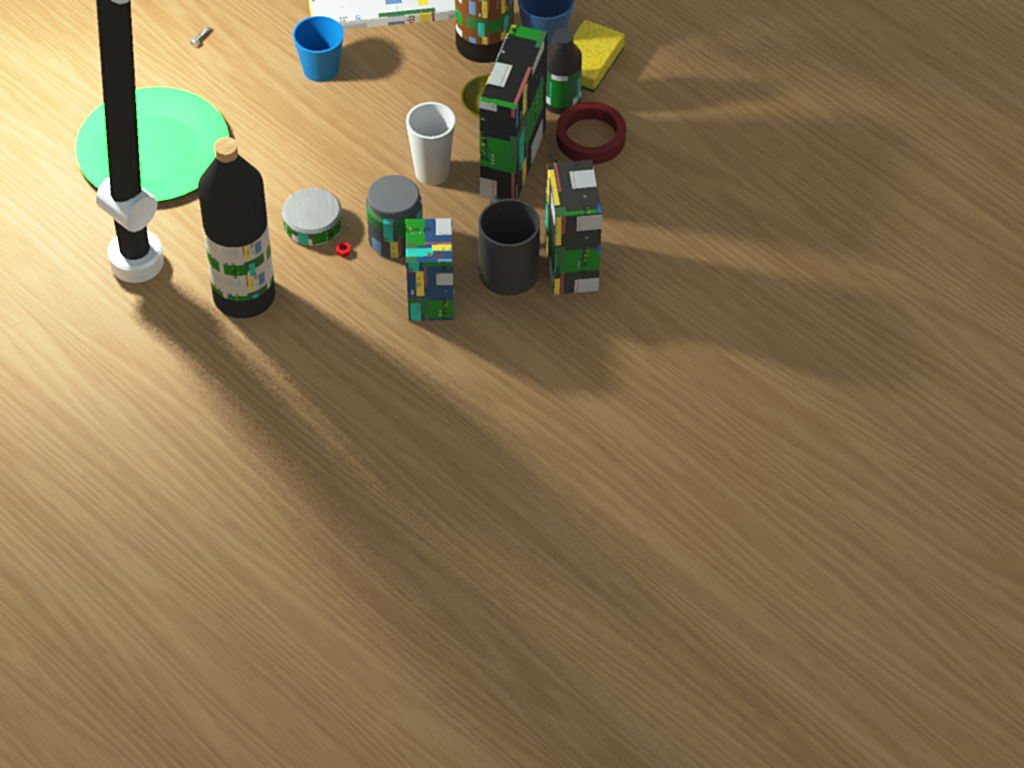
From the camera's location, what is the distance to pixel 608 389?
11.893 feet

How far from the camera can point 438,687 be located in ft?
10.98

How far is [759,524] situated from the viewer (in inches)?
137.56

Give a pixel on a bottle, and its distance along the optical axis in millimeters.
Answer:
[236,233], 3549 millimeters

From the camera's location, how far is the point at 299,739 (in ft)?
10.83

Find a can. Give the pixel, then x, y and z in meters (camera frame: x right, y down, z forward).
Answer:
[312, 216], at (-0.283, -0.237, 3.761)

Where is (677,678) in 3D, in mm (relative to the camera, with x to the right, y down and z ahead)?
(209, 372, 3355)

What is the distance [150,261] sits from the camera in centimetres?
371.2

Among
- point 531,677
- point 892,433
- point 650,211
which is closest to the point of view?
point 531,677

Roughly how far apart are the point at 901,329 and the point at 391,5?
94.5 centimetres

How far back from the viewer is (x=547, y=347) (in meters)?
3.67

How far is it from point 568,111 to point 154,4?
674mm

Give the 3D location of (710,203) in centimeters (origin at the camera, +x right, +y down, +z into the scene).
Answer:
(28.6, -26.0, 382.4)

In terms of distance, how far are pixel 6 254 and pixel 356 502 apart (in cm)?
66.3

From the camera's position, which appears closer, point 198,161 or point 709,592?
point 709,592

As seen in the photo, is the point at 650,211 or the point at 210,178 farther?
the point at 650,211

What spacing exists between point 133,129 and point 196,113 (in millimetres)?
393

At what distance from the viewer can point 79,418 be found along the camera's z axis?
11.787 feet

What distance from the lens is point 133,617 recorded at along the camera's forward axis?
3405mm
